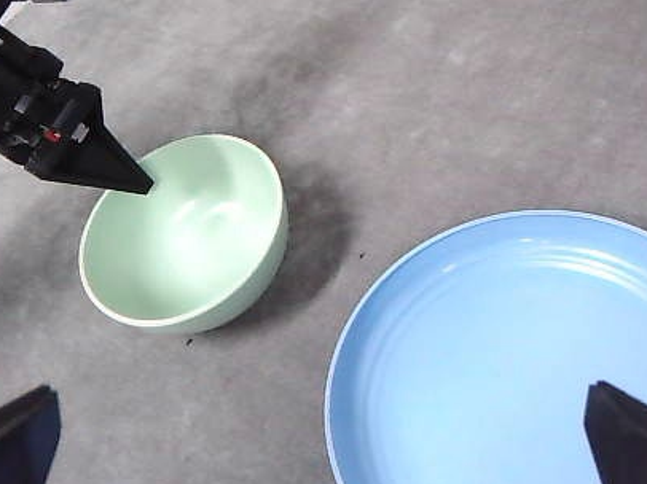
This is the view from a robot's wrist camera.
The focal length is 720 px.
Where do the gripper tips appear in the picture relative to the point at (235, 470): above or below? Above.
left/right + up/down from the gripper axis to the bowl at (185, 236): Left: 9.3 centimetres / down: 10.7 centimetres.
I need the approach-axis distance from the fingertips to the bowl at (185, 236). 35.3 centimetres.
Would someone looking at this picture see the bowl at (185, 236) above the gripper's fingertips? Yes.
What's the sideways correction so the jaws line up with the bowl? Left: 9.3 centimetres.
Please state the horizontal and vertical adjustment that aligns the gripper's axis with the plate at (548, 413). Right: 10.9 centimetres / down: 13.4 centimetres.
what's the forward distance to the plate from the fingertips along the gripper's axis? 18.8 centimetres.
